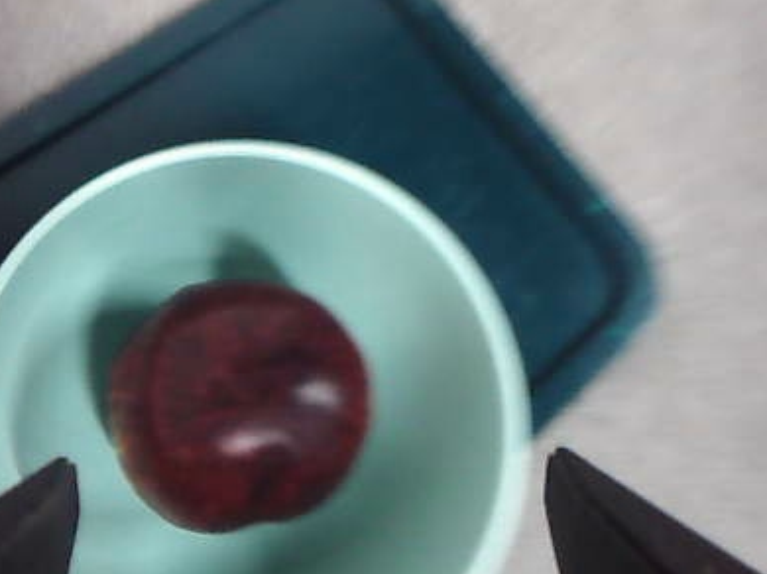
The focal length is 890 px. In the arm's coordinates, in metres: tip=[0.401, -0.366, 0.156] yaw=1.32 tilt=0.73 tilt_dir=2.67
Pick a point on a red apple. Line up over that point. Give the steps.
Red apple: pixel (236, 390)
Where the gripper would land: (257, 518)
Offset right in the picture ≈ -0.005 m
Offset up in the picture ≈ 0.025 m
Picture right, in the arm's axes = (cos(yaw), sin(yaw)) = (cos(1.32), sin(1.32)) = (0.248, 0.969)
Picture up, in the arm's axes = (-sin(yaw), cos(yaw)) = (-0.969, 0.248)
Move = offset right × picture right + offset up × picture up = -0.005 × (0.248, 0.969) + 0.025 × (-0.969, 0.248) = (-0.025, 0.001) m
Goal = tip + move = (0.401, -0.366) + (-0.025, 0.001) = (0.376, -0.365) m
Distance to move = √((-0.025)² + 0.001²) = 0.025 m
Already lined up (within 0.02 m)? 0.025 ≥ 0.02, so no
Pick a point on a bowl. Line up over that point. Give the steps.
Bowl: pixel (412, 569)
Where the gripper would land: (257, 518)
Offset right in the picture ≈ 0.038 m
Offset up in the picture ≈ -0.010 m
Picture right, in the arm's axes = (cos(yaw), sin(yaw)) = (cos(1.32), sin(1.32)) = (0.248, 0.969)
Picture up, in the arm's axes = (-sin(yaw), cos(yaw)) = (-0.969, 0.248)
Move = offset right × picture right + offset up × picture up = 0.038 × (0.248, 0.969) + (-0.010) × (-0.969, 0.248) = (0.019, 0.034) m
Goal = tip + move = (0.401, -0.366) + (0.019, 0.034) = (0.420, -0.332) m
Distance to move = √(0.019² + 0.034²) = 0.039 m
Already lined up (within 0.02 m)? 0.039 ≥ 0.02, so no
